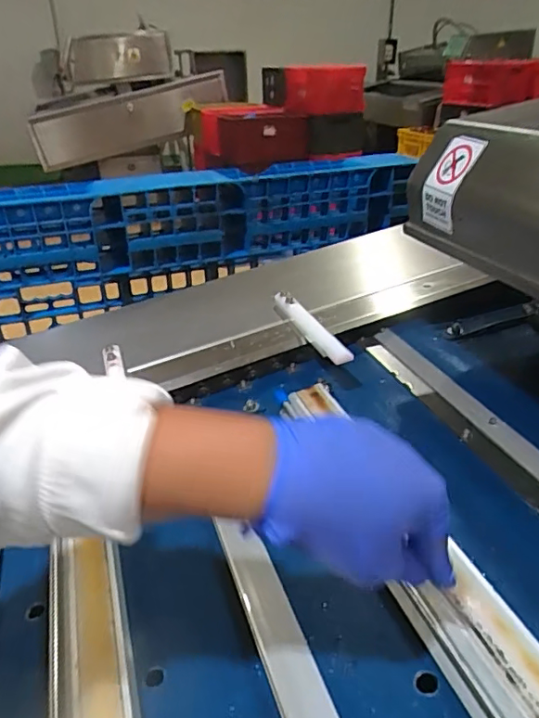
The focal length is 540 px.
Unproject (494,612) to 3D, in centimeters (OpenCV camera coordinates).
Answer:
(14.0, 15.8, 32.8)

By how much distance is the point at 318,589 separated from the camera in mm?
391

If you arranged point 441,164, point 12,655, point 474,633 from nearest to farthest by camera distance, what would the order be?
point 474,633 < point 12,655 < point 441,164

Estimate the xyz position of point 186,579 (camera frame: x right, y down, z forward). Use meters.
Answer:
(-0.065, 0.174, 0.422)

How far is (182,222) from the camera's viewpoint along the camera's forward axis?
43.66 inches

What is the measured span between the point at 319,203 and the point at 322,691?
3.309ft

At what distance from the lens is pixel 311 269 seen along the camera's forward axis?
84.3 centimetres

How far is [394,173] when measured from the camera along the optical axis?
47.53 inches

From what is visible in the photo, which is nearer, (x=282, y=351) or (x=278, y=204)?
(x=282, y=351)

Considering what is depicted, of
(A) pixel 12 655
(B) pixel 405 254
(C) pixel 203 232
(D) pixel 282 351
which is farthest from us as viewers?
(C) pixel 203 232

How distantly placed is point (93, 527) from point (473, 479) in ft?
1.107

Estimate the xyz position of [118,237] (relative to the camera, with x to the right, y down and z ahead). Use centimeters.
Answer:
(-29.8, -23.8, 108.1)

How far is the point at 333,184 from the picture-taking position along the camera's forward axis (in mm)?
1155

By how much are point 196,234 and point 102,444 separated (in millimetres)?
937

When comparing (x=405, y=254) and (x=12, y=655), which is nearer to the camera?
(x=12, y=655)

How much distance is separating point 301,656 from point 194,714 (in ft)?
0.250

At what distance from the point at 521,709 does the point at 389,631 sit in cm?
9.1

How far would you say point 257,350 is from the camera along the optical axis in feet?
2.170

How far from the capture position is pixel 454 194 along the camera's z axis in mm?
511

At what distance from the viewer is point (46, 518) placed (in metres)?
0.237

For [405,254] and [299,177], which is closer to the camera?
[405,254]

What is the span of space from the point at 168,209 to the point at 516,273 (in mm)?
751

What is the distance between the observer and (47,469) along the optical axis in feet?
0.751
